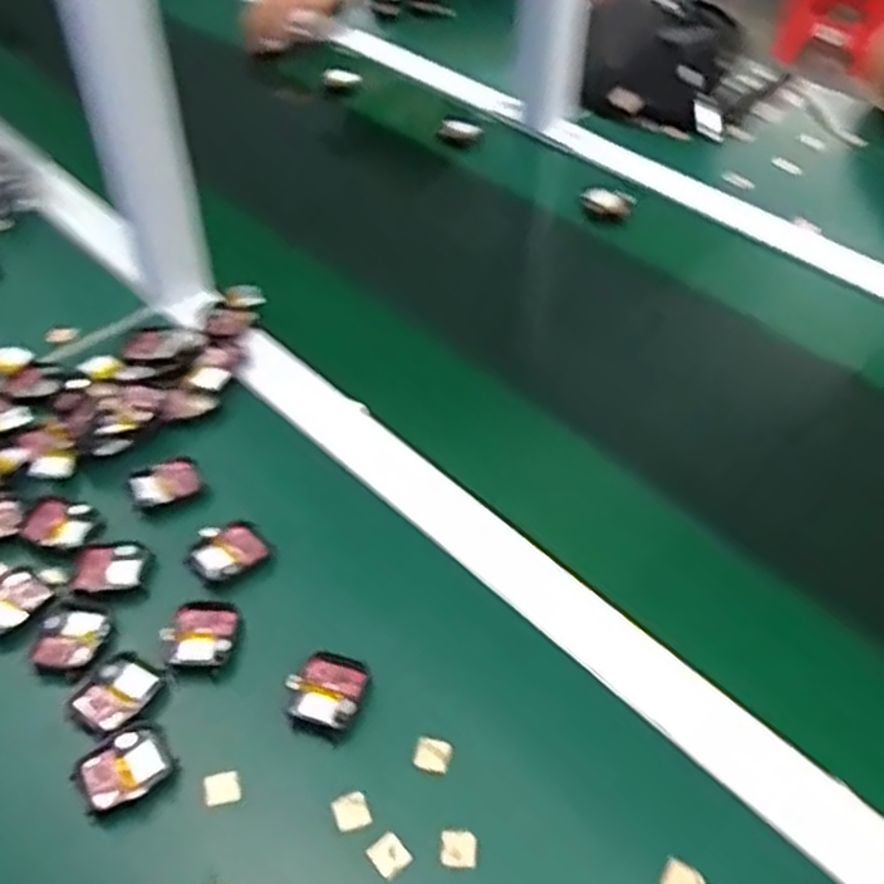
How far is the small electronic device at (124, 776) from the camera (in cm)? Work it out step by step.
Endpoints: (79, 791), (167, 746)
True span ≈ 5.0 cm
Apparent span = √((167 − 79)² + (791 − 746)²) = 99 px
Focal length ≈ 910 px
Distance from the camera = focal length × true span / apparent span = 910 × 5.0 / 99 = 46.0 cm
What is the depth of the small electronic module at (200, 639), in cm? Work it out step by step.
Endpoints: (160, 634), (239, 634)
True span ≈ 4.5 cm
Apparent span = 239 − 160 = 79 px
Distance from the camera = focal length × true span / apparent span = 910 × 4.5 / 79 = 51.8 cm
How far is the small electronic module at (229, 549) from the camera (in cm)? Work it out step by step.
Endpoints: (191, 567), (259, 533)
True span ≈ 4.7 cm
Apparent span = √((259 − 191)² + (567 − 533)²) = 76 px
Distance from the camera = focal length × true span / apparent span = 910 × 4.7 / 76 = 56.3 cm
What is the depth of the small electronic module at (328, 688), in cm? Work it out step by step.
Endpoints: (285, 684), (369, 684)
True span ≈ 4.5 cm
Apparent span = 369 − 285 = 84 px
Distance from the camera = focal length × true span / apparent span = 910 × 4.5 / 84 = 48.8 cm
